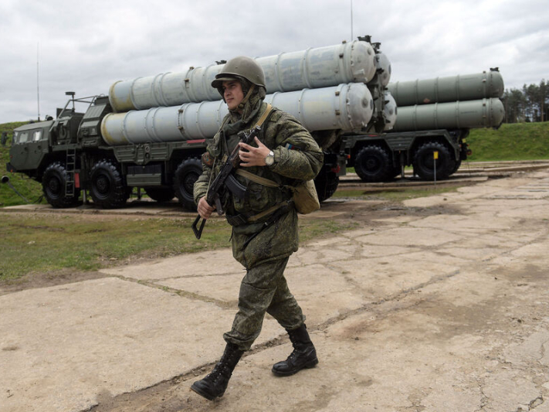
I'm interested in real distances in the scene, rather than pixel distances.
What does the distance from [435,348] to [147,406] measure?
67.1 inches

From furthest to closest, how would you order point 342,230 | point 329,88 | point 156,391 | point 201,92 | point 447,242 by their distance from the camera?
point 201,92
point 329,88
point 342,230
point 447,242
point 156,391

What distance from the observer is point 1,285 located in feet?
16.1

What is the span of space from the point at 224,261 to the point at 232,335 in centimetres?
320

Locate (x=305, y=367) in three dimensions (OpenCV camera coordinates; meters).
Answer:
(0.17, 0.90, 2.85)

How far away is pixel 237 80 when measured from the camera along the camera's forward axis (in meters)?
2.75

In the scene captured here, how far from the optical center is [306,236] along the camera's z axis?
23.6 ft

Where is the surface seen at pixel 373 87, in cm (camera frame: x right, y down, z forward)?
(203, -243, 1050)

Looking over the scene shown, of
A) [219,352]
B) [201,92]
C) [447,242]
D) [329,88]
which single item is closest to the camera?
[219,352]

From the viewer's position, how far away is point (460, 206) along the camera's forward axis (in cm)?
1006

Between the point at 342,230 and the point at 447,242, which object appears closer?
the point at 447,242

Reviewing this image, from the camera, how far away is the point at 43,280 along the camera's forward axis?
5.06 m

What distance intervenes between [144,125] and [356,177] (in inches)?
473

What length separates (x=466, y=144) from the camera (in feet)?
54.6

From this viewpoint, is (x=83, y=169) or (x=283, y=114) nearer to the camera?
(x=283, y=114)

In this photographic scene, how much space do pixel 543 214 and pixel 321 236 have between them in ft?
12.8

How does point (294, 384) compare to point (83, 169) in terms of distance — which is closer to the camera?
point (294, 384)

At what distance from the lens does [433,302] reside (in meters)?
3.97

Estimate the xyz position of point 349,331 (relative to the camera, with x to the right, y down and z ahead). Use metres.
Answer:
(0.50, 0.84, 3.42)

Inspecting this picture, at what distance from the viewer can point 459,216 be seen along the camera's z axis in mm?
8720

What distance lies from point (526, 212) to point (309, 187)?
7.12m

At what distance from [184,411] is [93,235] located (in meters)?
6.70

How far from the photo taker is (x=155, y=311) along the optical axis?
3.89 meters
